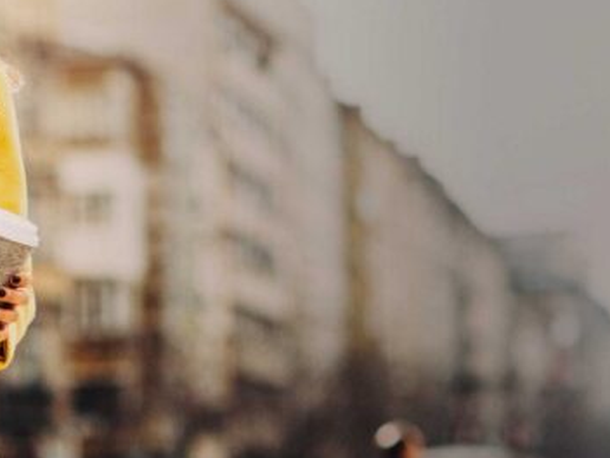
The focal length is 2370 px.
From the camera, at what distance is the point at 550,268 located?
70894 millimetres

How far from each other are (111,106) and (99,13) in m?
1.59

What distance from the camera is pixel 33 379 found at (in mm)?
36709

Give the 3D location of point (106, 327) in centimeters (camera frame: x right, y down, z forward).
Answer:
(-324, 160, 3855)

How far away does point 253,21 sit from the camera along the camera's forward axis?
4633 cm

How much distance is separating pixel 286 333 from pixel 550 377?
28.6 metres

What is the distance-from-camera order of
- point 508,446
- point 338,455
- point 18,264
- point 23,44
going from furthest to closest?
point 508,446 → point 338,455 → point 23,44 → point 18,264

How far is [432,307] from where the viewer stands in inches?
2510

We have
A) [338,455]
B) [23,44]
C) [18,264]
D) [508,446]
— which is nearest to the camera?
[18,264]

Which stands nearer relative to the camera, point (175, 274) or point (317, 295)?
point (175, 274)

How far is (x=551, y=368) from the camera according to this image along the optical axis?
79032 millimetres

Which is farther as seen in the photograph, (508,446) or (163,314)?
(508,446)

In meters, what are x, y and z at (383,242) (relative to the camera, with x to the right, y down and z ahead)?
(1.95, 0.32, 59.20)

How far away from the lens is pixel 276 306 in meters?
48.4

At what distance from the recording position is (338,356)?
166ft

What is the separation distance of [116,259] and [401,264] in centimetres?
2313

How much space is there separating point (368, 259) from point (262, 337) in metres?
11.5

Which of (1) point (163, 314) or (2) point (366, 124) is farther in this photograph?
(2) point (366, 124)

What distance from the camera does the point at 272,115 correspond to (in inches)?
1904

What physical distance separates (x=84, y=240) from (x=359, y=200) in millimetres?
19783

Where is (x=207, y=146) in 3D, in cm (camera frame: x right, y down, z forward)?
(-175, -147, 4237)

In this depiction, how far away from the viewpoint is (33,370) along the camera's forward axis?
3687 cm

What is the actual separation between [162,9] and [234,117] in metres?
4.81
